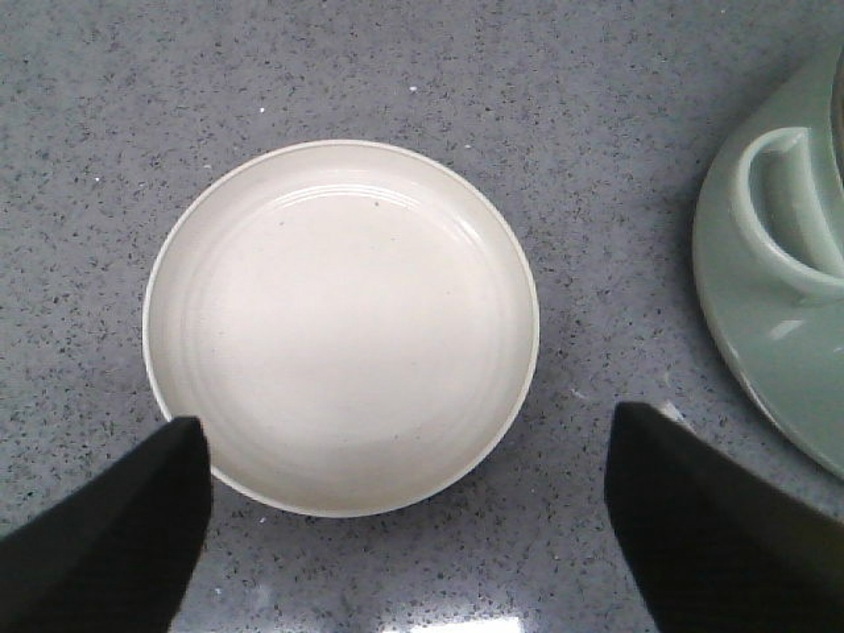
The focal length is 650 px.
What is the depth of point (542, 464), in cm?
33.9
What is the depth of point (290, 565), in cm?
31.2
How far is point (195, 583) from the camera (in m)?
0.306
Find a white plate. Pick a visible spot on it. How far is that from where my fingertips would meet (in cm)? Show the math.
Where the fingertips would meet: pixel (409, 452), depth ≈ 12.0 cm
White plate: pixel (343, 330), depth ≈ 34.8 cm
Forward = object depth - fingertip depth = 34.8 - 12.0 = 22.8 cm
Right of the fingertips ≈ -3.5 cm
Down from the fingertips ≈ -0.8 cm
Total distance = √(forward² + right² + down²) = √(22.8² + (-3.5)² + (-0.8)²) = 23.1 cm
